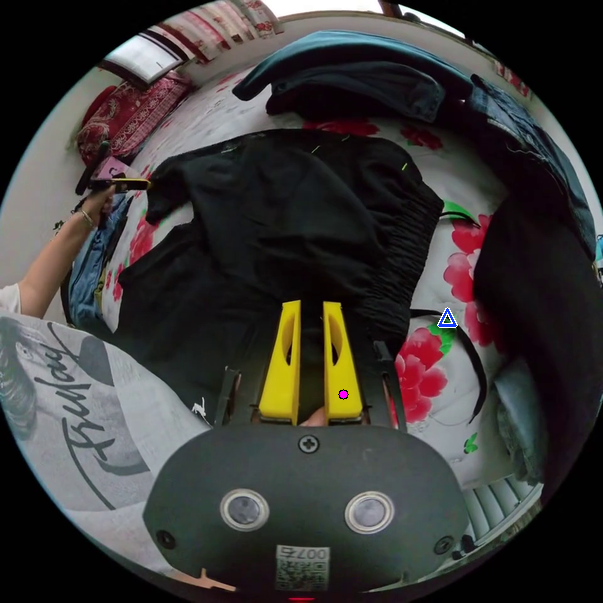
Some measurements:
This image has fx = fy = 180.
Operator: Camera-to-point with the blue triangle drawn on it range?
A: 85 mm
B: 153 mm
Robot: B: 153 mm
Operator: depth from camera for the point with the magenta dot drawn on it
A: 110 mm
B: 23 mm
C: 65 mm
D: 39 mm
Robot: C: 65 mm
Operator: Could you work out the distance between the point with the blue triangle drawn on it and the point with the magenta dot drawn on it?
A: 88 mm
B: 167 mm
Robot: B: 167 mm
